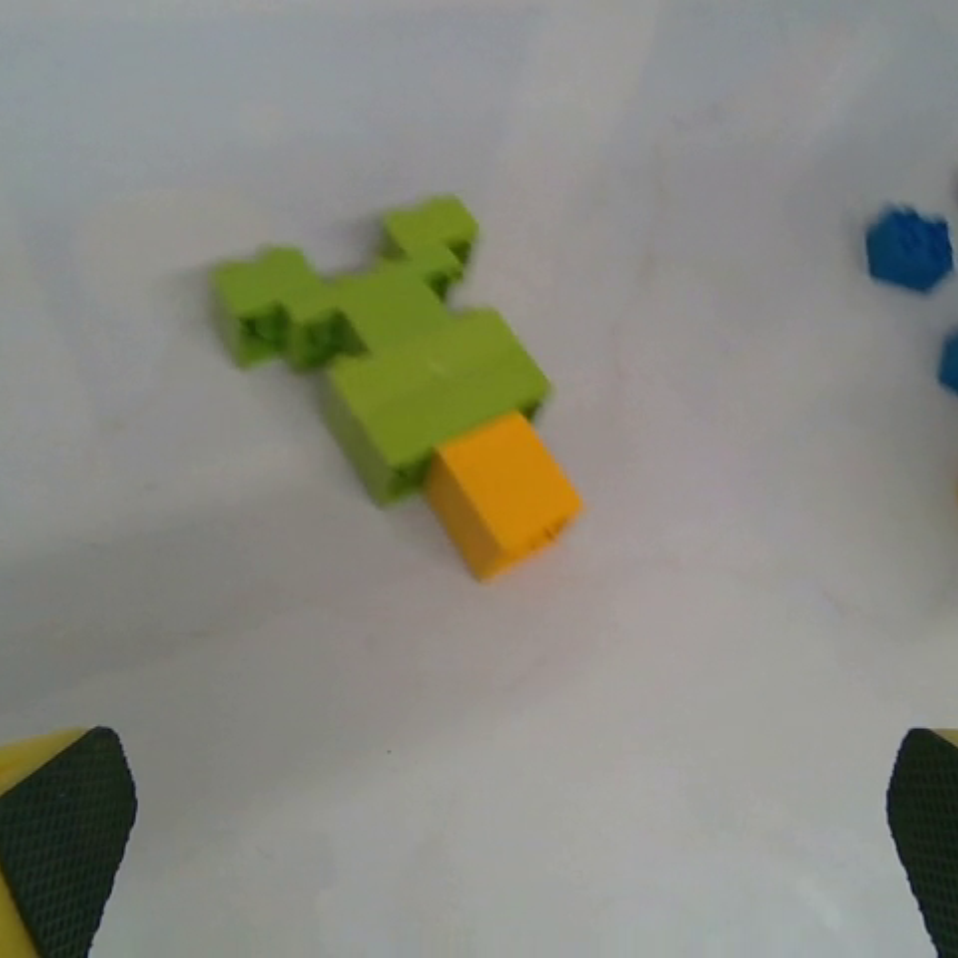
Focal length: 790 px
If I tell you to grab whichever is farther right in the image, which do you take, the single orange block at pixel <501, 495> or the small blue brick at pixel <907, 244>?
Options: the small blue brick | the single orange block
the small blue brick
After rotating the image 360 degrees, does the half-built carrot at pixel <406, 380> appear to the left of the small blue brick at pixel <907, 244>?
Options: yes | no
yes
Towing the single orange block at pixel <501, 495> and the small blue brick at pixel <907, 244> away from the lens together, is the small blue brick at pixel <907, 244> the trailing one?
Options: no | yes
no
